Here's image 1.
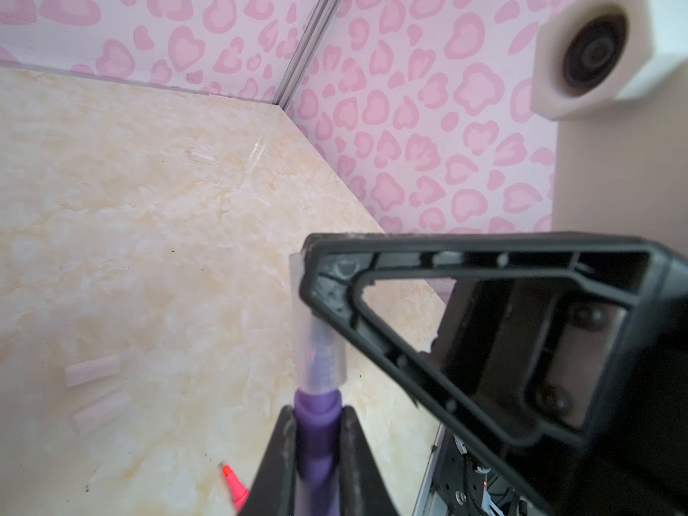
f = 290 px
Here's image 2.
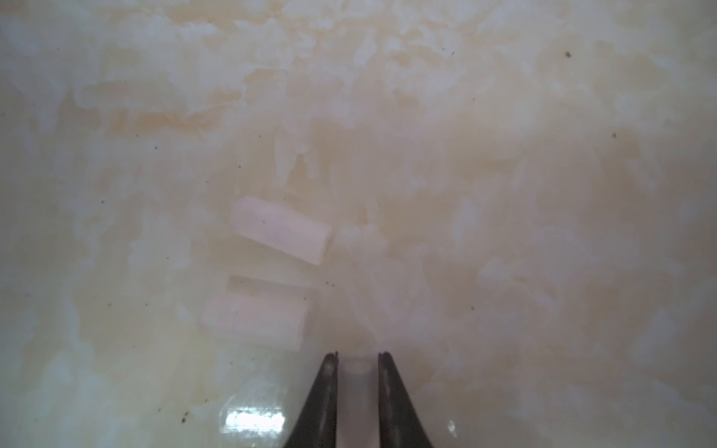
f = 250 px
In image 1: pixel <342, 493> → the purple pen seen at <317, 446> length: 0.012 m
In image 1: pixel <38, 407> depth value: 0.193 m
